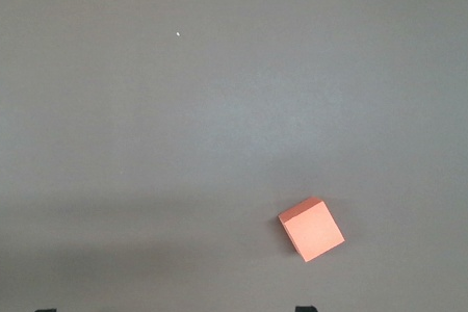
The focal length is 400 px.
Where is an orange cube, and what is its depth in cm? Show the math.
Position in the image: (310, 226)
Opposite edges: (298, 204), (324, 252)
Span in the image = √((324 - 298)² + (252 - 204)²) = 55 px
Real span ≈ 7.2 cm
Distance from the camera = focal length · real span / span in the image = 400 · 7.2 / 55 = 52.4 cm
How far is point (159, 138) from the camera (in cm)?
59.1
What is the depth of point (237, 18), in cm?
58.0
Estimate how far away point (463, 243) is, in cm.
59.1
